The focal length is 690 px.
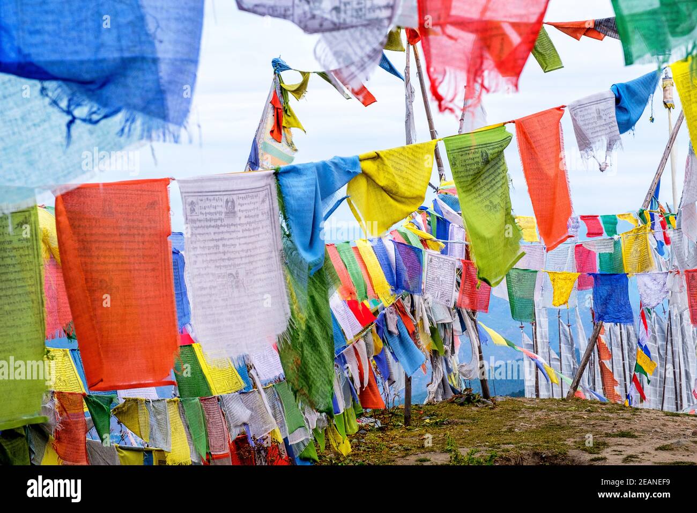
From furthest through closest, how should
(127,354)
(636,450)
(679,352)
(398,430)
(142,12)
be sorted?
(679,352), (398,430), (636,450), (127,354), (142,12)

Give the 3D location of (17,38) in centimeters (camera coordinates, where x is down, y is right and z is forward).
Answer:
(-83, -127, 266)

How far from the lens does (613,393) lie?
14.0 metres

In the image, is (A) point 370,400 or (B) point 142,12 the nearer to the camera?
(B) point 142,12

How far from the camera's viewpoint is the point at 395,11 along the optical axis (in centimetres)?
302

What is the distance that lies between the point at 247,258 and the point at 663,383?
12.2 m

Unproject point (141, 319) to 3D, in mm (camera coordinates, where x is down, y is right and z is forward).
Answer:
(318, -1042, 3504)

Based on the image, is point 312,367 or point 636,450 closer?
point 312,367

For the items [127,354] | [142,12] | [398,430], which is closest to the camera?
[142,12]

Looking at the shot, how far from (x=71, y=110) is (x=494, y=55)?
196 cm

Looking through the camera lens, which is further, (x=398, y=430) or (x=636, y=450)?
(x=398, y=430)

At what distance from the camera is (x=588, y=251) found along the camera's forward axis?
1023cm

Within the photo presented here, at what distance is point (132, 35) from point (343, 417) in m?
5.98

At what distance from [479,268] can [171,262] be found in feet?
7.63

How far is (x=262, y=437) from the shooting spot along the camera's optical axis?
21.2 ft

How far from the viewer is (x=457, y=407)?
10930 mm

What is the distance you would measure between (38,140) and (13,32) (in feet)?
1.37

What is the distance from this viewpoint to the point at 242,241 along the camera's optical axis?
3.76 meters

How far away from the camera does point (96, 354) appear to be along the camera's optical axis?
3396 mm

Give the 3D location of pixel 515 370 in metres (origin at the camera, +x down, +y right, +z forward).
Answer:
(1.94, 2.84, 11.81)

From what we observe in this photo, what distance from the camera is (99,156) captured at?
2859 millimetres

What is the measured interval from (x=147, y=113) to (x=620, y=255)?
7813mm

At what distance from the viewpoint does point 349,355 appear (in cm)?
792
